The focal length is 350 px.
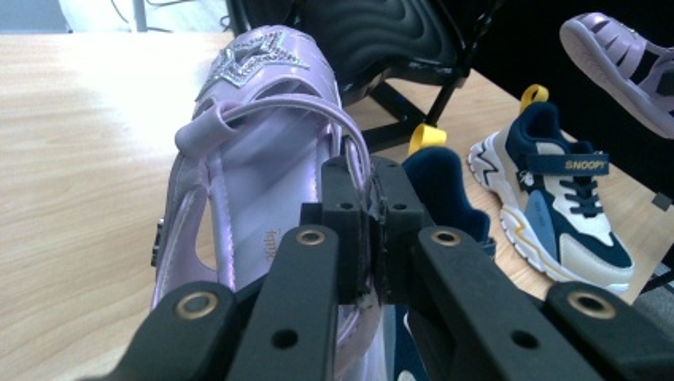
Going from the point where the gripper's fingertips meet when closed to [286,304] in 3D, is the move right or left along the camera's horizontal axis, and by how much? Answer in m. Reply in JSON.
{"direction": "left", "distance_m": 0.018}

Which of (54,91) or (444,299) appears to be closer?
(444,299)

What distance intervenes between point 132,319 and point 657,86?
0.525 metres

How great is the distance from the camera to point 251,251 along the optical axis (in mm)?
107

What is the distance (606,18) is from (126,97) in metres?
0.507

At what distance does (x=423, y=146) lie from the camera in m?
0.267

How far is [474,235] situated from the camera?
0.766ft

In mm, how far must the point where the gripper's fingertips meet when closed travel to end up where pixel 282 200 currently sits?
28

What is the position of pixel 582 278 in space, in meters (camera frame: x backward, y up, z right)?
(-0.316, -0.081, 0.227)

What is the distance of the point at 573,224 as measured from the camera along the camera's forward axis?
328mm

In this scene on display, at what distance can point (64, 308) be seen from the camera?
0.214m

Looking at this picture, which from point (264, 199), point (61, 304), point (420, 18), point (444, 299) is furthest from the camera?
point (420, 18)

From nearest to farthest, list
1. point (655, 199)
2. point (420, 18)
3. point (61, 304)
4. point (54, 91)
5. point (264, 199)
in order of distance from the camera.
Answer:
1. point (264, 199)
2. point (61, 304)
3. point (54, 91)
4. point (420, 18)
5. point (655, 199)

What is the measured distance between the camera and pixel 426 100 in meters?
0.546

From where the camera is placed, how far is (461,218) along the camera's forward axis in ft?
0.838

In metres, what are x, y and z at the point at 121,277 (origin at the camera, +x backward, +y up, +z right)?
(-0.236, -0.060, -0.149)

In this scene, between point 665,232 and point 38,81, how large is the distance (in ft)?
2.520

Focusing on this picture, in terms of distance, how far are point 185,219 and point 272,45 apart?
85 millimetres

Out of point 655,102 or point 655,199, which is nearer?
point 655,102

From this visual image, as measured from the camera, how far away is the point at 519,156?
1.217 ft

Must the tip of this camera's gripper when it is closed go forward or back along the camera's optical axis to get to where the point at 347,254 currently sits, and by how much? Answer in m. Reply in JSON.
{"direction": "back", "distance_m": 0.028}

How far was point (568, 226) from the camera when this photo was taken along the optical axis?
328 millimetres

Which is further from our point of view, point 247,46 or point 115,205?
point 115,205

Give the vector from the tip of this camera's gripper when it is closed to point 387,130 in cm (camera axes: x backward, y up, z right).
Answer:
(-32.1, 7.7, 5.3)

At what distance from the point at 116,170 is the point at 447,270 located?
31.6cm

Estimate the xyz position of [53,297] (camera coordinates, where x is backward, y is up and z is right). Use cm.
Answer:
(-21.7, -6.8, -18.0)

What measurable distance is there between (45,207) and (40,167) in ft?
0.148
